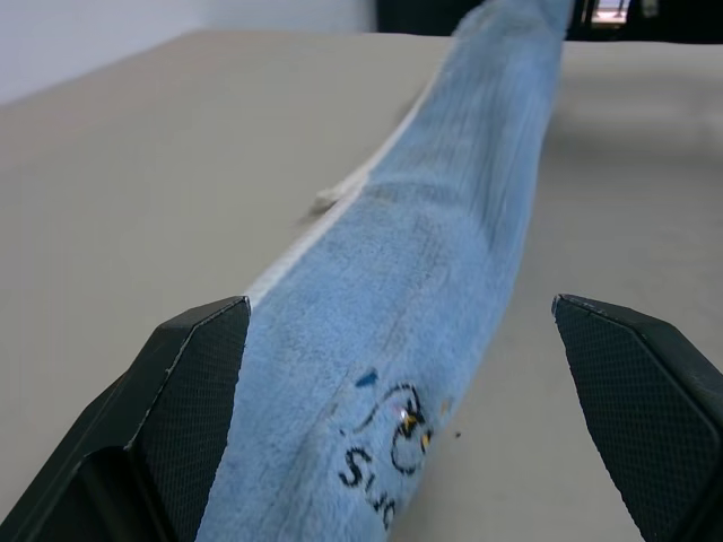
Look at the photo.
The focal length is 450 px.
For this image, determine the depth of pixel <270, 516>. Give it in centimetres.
11.6 centimetres
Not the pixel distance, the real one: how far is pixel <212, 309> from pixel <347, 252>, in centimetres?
10.6 centimetres
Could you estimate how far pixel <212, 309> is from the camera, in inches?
3.4 inches
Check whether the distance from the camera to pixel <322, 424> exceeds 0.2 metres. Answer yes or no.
No
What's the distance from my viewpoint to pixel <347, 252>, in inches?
7.5 inches
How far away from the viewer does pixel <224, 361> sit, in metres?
0.087 metres
